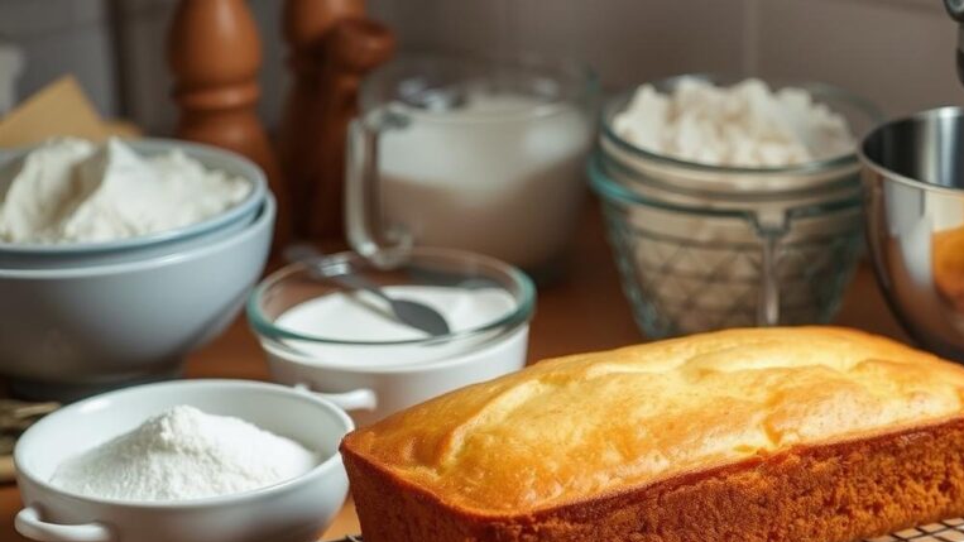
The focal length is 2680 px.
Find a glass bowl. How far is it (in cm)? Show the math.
Location: (730, 230)
Opposite edges: (608, 230), (862, 228)
Span in pixels = √((862 - 608)² + (230 - 228)²) = 254 px
Real span ≈ 15.5 cm
Depth = focal length × real span / span in pixels = 2680 × 15.5 / 254 = 163.5 cm
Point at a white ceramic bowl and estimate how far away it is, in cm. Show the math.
Location: (191, 529)
Opposite edges: (17, 517), (345, 485)
Span in pixels = √((345 - 17)² + (517 - 485)²) = 330 px
Real span ≈ 16.5 cm
Depth = focal length × real span / span in pixels = 2680 × 16.5 / 330 = 134.0 cm
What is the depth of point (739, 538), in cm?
131.0
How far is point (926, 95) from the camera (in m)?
1.82
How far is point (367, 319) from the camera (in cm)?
158.7
